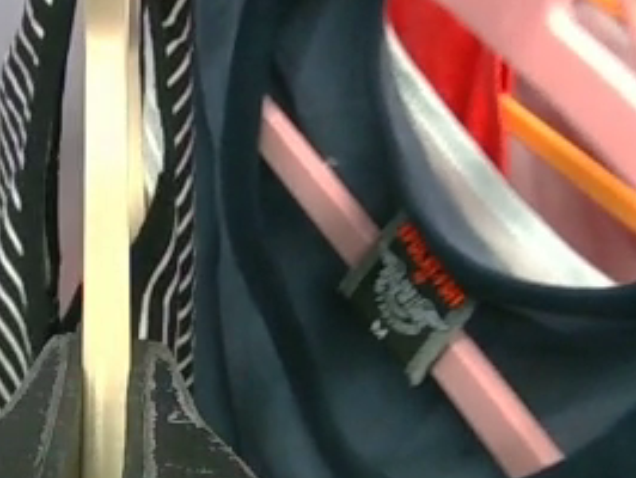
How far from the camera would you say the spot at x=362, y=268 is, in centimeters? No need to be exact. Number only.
30
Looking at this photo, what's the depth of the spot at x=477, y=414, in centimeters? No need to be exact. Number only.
27
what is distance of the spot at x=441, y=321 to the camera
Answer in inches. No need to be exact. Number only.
11
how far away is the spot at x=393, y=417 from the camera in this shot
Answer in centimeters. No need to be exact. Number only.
30
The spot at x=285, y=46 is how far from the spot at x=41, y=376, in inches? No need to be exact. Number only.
9
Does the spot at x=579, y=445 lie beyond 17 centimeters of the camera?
yes
